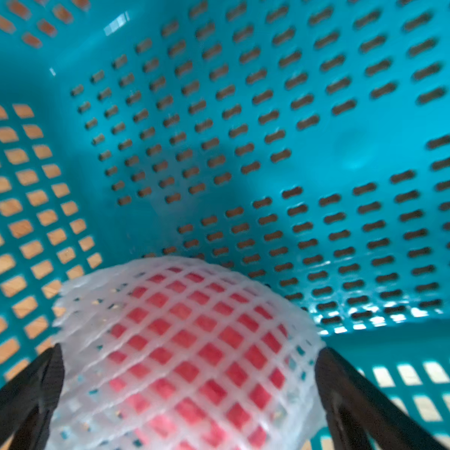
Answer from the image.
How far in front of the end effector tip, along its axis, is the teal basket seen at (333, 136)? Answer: 0.056 meters along the approach axis.
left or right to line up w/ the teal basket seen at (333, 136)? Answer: The teal basket seen at (333, 136)? right.
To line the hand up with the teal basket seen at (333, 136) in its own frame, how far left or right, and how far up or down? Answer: You'd move 0.065 meters to the right and 0.067 meters up.
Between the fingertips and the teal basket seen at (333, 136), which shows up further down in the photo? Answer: The fingertips are further down in the photo.
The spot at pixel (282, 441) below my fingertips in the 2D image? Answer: Yes.
